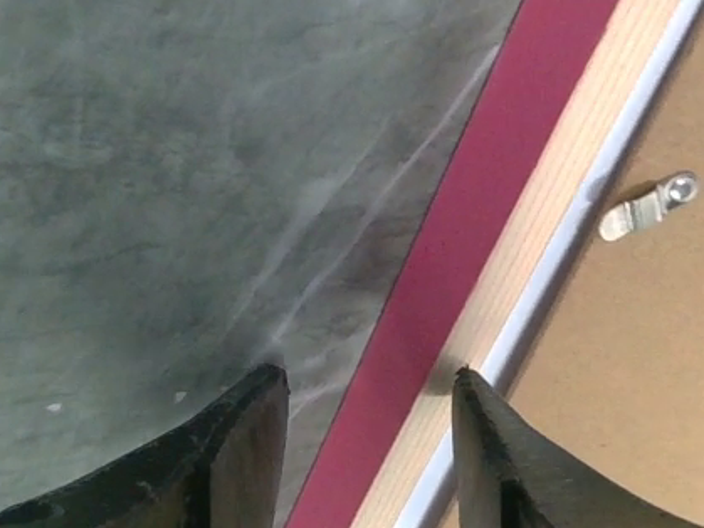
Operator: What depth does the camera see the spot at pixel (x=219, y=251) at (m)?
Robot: 0.127 meters.
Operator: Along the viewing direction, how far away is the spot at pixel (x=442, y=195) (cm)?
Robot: 14.3 centimeters.
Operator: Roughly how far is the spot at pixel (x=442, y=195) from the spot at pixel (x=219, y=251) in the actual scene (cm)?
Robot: Somewhere around 4.5 centimeters.
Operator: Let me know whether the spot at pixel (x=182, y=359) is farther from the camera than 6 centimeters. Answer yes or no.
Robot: Yes
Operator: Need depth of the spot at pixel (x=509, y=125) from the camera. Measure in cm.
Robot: About 13.1 centimeters.
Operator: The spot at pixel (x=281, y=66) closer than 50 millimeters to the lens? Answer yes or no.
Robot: No
